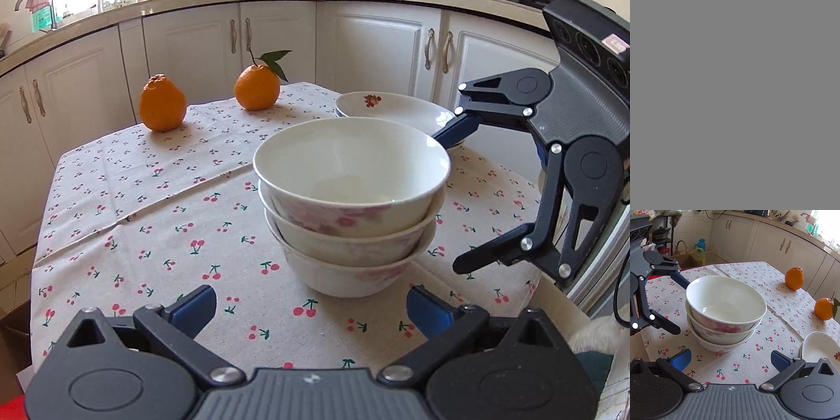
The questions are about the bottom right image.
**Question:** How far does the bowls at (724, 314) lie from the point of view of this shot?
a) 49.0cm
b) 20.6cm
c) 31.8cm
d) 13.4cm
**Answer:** b) 20.6cm

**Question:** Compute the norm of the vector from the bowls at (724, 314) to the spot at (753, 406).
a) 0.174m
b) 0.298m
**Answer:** a) 0.174m

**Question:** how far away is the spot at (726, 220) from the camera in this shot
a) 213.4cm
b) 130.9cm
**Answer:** b) 130.9cm

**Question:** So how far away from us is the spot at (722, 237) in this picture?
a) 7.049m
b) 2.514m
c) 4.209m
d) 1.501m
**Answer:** d) 1.501m

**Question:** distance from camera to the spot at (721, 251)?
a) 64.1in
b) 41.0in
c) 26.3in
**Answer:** a) 64.1in

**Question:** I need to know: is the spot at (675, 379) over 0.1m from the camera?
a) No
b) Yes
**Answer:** a) No

